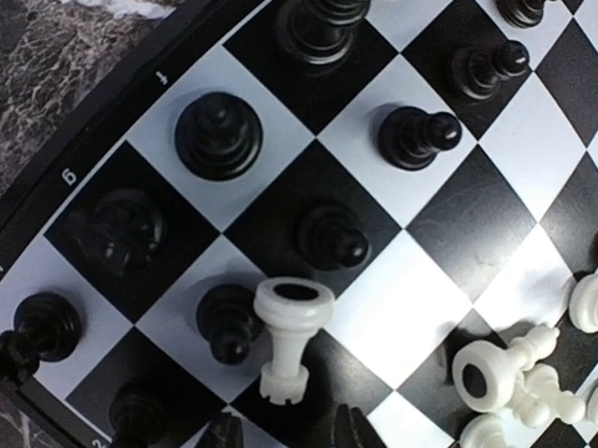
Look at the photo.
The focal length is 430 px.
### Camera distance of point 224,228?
Point 224,228 sits about 9.8 centimeters away.

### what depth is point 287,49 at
9.0 centimeters, roughly.

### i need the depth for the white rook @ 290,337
The depth is 9.0 centimeters.

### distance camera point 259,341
Depth: 10.3 centimeters.

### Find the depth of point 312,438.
I'd estimate 10.8 centimeters.

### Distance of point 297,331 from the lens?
About 8.9 centimeters from the camera.

